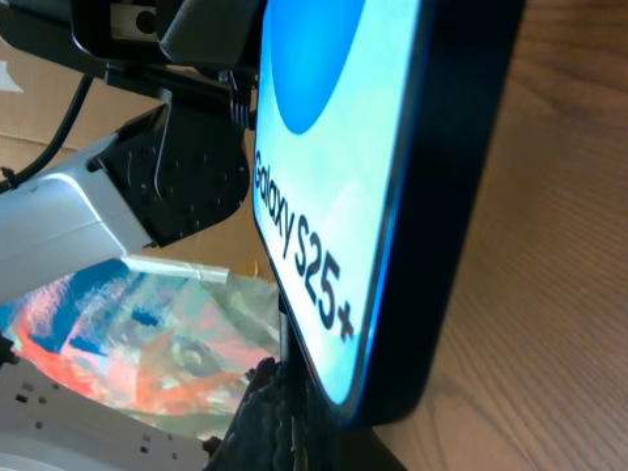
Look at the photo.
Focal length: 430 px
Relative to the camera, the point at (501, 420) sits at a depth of 26.5 centimetres.
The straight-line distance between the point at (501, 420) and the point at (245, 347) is 83.5 centimetres.
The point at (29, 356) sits 95.4 centimetres from the camera.
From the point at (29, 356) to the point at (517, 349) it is 107.7 centimetres.
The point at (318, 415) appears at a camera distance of 6.8 centimetres.
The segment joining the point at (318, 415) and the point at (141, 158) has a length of 16.7 centimetres.
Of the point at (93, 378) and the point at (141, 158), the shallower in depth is the point at (141, 158).
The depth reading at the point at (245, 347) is 103.3 centimetres.
